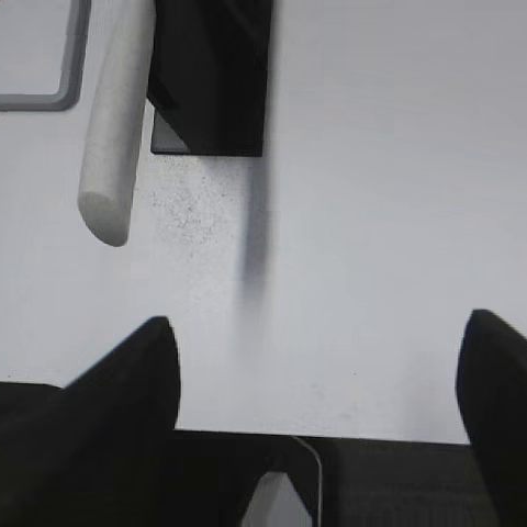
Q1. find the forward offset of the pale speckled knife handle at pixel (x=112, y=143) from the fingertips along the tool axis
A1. ~12.7 centimeters.

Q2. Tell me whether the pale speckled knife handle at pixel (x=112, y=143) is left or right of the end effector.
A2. Left.

